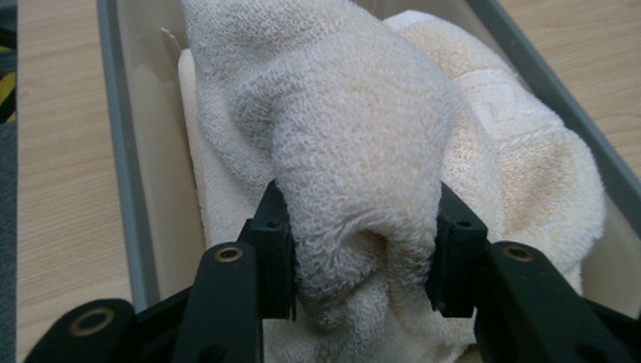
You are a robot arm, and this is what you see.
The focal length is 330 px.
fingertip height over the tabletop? ~10.0cm
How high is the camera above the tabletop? ~20.7cm
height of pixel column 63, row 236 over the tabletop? ~0.0cm
